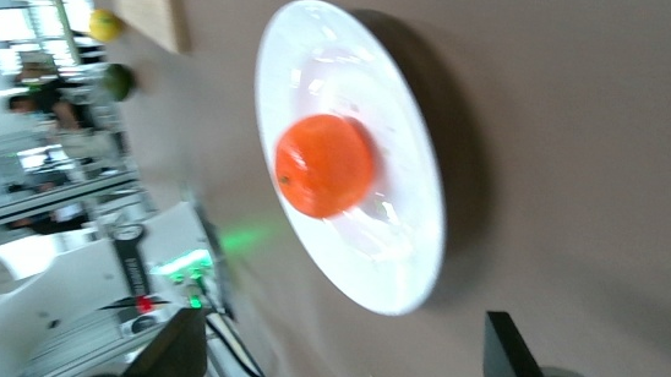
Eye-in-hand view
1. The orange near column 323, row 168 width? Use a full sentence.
The physical width of the orange near column 323, row 168 comes out to 6.7cm.
